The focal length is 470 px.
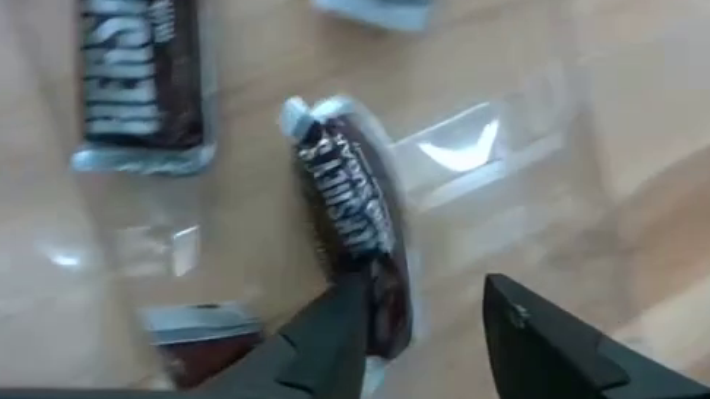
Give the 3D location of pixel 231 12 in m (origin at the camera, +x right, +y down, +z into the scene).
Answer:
(-0.031, -0.047, 0.124)

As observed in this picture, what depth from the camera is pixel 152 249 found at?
4.86 inches

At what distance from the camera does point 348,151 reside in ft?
0.36

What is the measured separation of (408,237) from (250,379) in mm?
80

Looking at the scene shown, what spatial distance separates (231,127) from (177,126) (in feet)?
0.05

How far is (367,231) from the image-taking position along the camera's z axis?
0.357ft

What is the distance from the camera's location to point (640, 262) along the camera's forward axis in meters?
0.15

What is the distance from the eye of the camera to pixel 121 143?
0.366 ft

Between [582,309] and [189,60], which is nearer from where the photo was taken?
[189,60]

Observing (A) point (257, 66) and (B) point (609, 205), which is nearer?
(A) point (257, 66)

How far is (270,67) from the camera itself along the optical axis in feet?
0.41

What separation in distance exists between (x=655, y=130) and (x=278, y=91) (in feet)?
0.39

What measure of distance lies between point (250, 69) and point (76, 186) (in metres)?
0.05

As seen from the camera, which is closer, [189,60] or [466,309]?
[189,60]

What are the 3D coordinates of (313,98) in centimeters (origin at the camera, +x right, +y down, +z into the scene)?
(-1.1, -2.7, 12.8)

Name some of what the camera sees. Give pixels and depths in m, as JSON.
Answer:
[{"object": "dark bar", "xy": [352, 215], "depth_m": 0.108}]

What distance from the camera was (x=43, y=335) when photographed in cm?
12.0

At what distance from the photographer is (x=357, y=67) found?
0.427 feet
